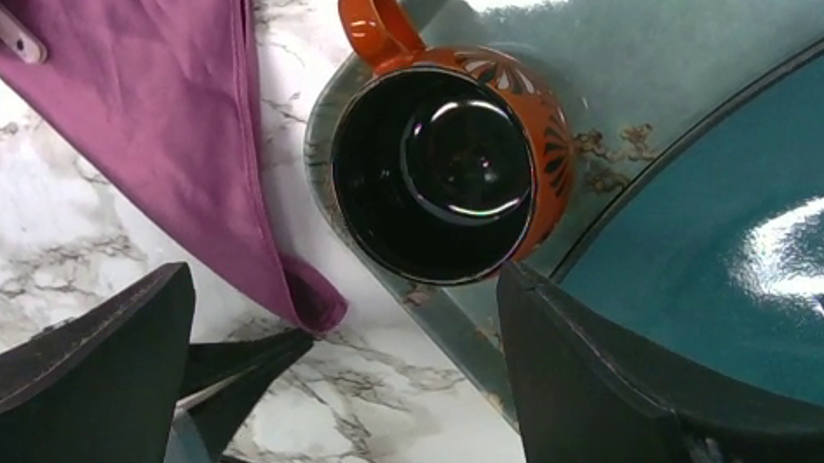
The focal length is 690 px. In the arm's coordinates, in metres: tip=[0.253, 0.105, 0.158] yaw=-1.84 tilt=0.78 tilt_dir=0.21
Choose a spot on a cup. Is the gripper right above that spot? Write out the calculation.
Cup: at (453, 157)
Spot straight below the gripper: (488, 181)
Gap right in the picture ≈ -0.013 m
Gap up in the picture ≈ 0.009 m
Picture right, in the arm's axes = (cos(yaw), sin(yaw)) = (cos(-1.84), sin(-1.84)) = (-0.266, -0.964)
Picture up, in the arm's axes = (-sin(yaw), cos(yaw)) = (0.964, -0.266)
Move = gap right * picture right + gap up * picture up = -0.013 * (-0.266, -0.964) + 0.009 * (0.964, -0.266) = (0.012, 0.010) m
Target = tip + move = (0.253, 0.105) + (0.012, 0.010) = (0.265, 0.115) m
Distance to move = sqrt(0.012^2 + 0.010^2) = 0.016 m
Lined up (within 0.02 m)? 0.016 < 0.02, so yes
